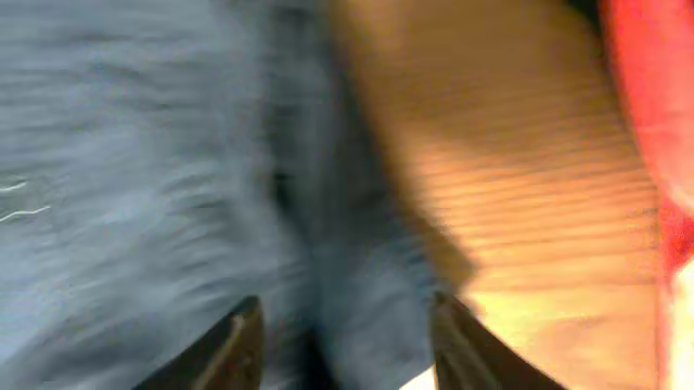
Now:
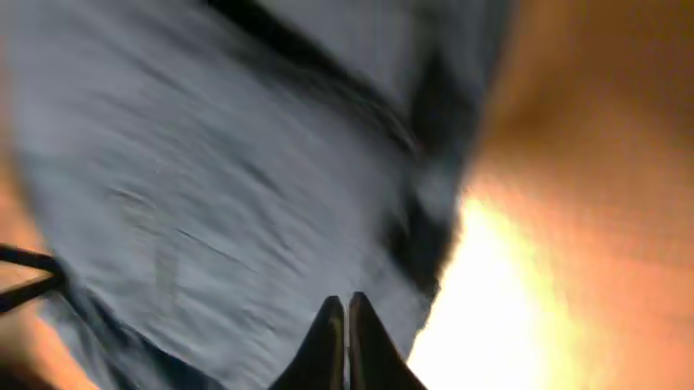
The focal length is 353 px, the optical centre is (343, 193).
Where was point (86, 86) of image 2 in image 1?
out of view
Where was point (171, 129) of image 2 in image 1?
out of view
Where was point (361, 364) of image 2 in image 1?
on the gripper
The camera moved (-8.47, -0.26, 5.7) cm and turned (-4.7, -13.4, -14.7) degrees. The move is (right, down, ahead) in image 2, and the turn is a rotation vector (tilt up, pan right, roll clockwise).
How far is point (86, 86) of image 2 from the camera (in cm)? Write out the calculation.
Same point in image 1: out of view, so can't triangulate
Estimated depth ≈ 21.7 cm
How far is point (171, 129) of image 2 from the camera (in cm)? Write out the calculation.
Same point in image 1: out of view, so can't triangulate
Estimated depth ≈ 19.9 cm
